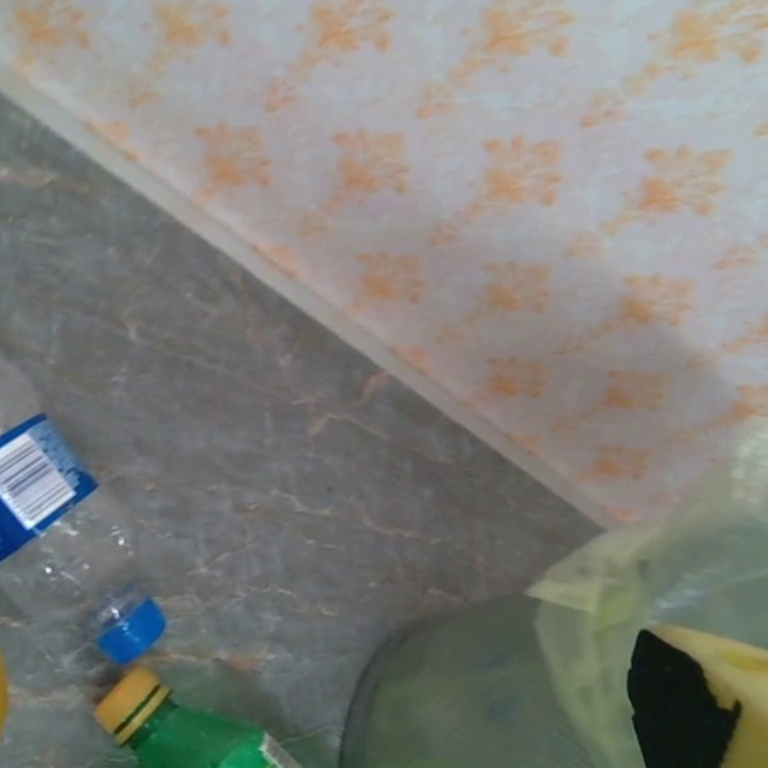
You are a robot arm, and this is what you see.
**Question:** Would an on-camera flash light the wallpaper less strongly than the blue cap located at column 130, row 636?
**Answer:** yes

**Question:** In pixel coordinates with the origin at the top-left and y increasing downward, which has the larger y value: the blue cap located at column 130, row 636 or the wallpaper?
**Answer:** the blue cap

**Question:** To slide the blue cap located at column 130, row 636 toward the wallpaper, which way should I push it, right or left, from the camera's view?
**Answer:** right

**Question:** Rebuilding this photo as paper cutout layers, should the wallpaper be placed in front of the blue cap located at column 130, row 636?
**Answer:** no

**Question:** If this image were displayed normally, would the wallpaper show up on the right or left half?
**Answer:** right

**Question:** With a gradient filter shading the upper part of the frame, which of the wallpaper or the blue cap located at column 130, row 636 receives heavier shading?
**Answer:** the wallpaper

